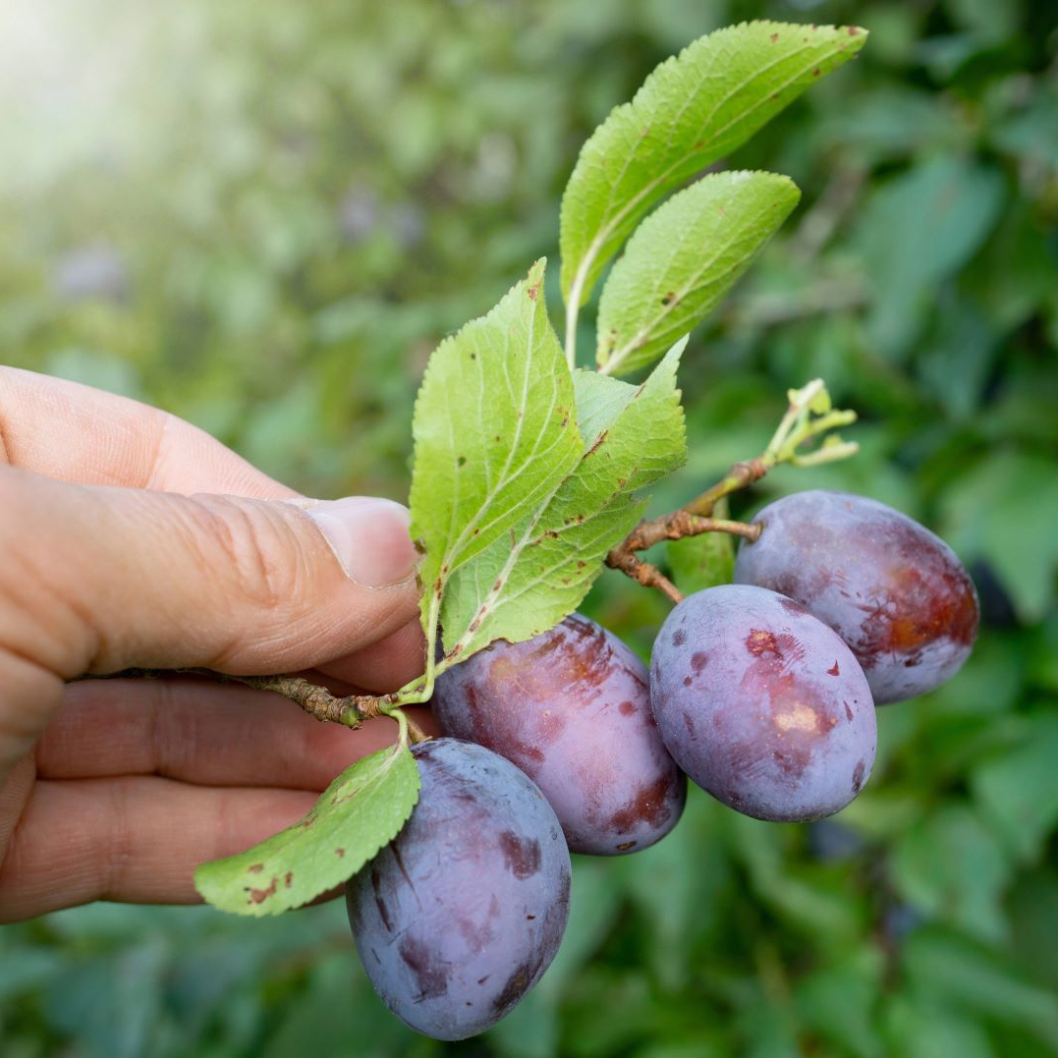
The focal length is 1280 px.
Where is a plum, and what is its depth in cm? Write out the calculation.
Location: (463, 895)
Endpoints: (433, 1035), (493, 751)
Span in the image = sqrt((493 - 433)^2 + (1035 - 751)^2) = 290 px
True span ≈ 3.9 cm
Distance from the camera = focal length * true span / span in the image = 1280 * 3.9 / 290 = 17.2 cm
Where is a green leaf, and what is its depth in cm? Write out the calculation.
Location: (489, 433)
Endpoints: (425, 626), (542, 263)
Span in the image = sqrt((542 - 425)^2 + (626 - 263)^2) = 381 px
True span ≈ 5.0 cm
Distance from the camera = focal length * true span / span in the image = 1280 * 5.0 / 381 = 16.8 cm
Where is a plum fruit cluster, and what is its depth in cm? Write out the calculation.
Location: (646, 735)
Endpoints: (358, 944), (940, 542)
Span in the image = sqrt((940 - 358)^2 + (944 - 542)^2) = 707 px
True span ≈ 9.9 cm
Distance from the camera = focal length * true span / span in the image = 1280 * 9.9 / 707 = 17.9 cm
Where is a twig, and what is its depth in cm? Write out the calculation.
Location: (280, 686)
Endpoints: (73, 678), (419, 731)
Span in the image = sqrt((419 - 73)^2 + (731 - 678)^2) = 350 px
True span ≈ 5.5 cm
Distance from the camera = focal length * true span / span in the image = 1280 * 5.5 / 350 = 20.1 cm
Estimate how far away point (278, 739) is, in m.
0.275
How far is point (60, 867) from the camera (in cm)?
26.4
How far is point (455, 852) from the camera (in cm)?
16.8
